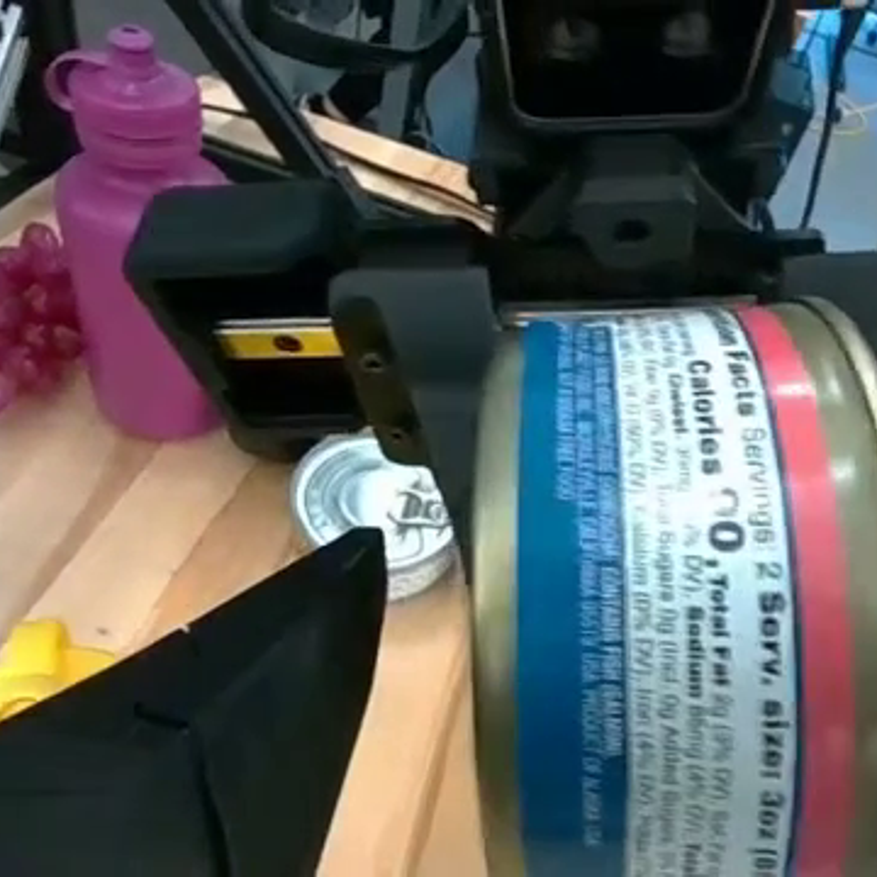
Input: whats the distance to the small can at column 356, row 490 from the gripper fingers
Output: The separation between the fingertips and the small can at column 356, row 490 measures 29.1 cm.
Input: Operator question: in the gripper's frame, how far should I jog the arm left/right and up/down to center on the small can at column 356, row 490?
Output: To center the small can at column 356, row 490 on the tool axis, the gripper moves 9.9 cm left and 10.5 cm down.
